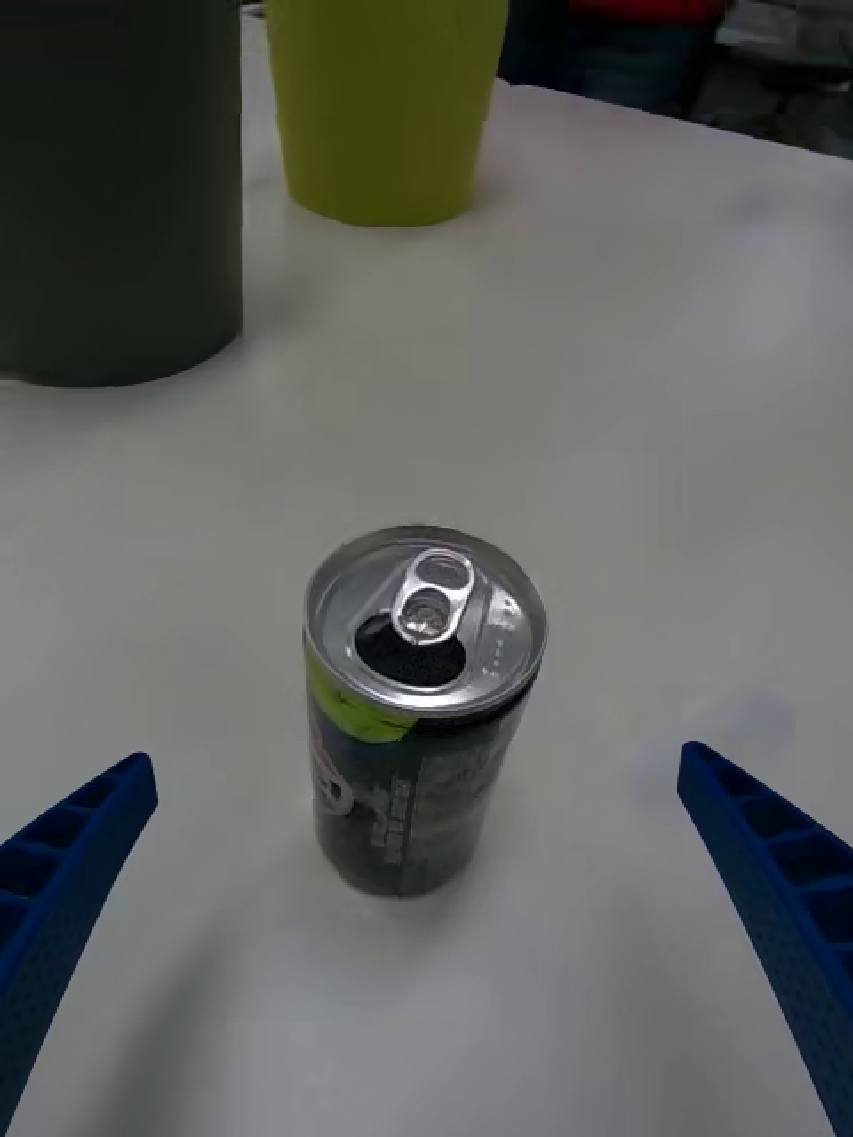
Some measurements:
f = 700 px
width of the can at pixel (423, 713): 0.048 metres
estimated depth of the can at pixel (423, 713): 0.135 metres
